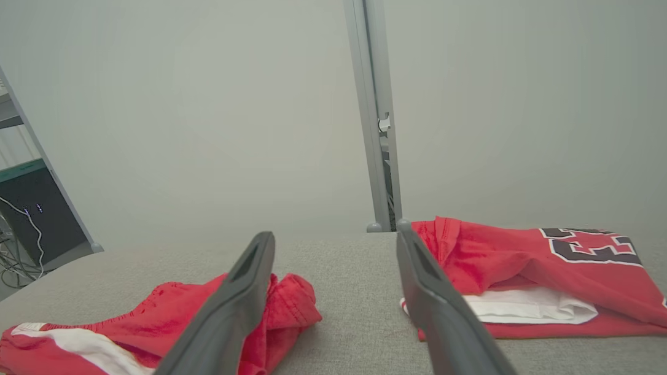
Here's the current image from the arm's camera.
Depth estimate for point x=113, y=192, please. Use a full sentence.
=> From where the picture was taken, point x=113, y=192 is about 920 millimeters away.
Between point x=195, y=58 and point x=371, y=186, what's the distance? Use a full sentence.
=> Taking depth into account, point x=195, y=58 and point x=371, y=186 are 513 millimeters apart.
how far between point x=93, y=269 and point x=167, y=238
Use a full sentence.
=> The real-world distance between point x=93, y=269 and point x=167, y=238 is approximately 424 millimeters.
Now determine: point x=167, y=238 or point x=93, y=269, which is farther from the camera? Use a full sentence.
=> In this photo, of point x=167, y=238 and point x=93, y=269, the more distant one is point x=167, y=238.
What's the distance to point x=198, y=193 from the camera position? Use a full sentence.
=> In camera coordinates, point x=198, y=193 has a depth of 854 millimeters.
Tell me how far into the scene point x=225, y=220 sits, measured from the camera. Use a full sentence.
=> The camera is separated from point x=225, y=220 by 871 millimeters.
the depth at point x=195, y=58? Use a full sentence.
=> Point x=195, y=58 has a depth from the camera of 708 millimeters.
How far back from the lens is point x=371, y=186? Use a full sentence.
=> The image puts point x=371, y=186 at a depth of 742 millimeters.
